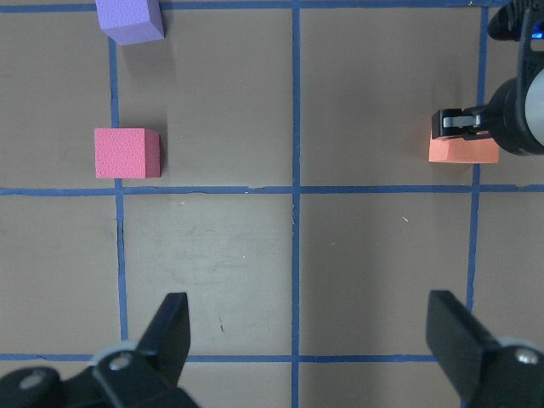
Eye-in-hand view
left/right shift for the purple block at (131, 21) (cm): left: 19
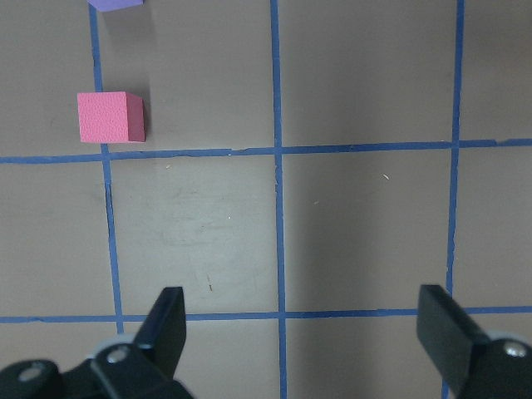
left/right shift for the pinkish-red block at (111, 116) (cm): left: 21
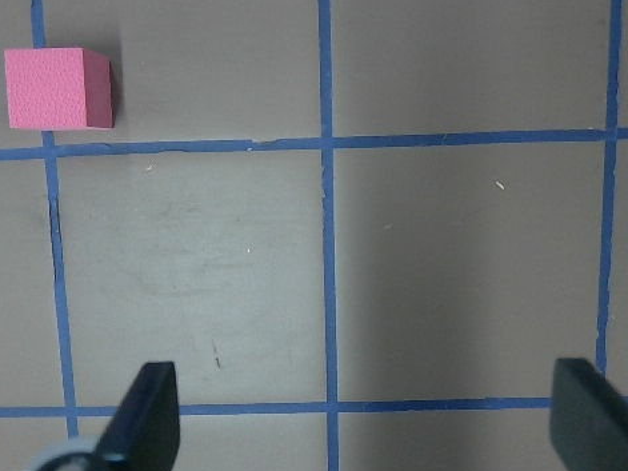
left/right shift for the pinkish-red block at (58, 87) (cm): left: 22
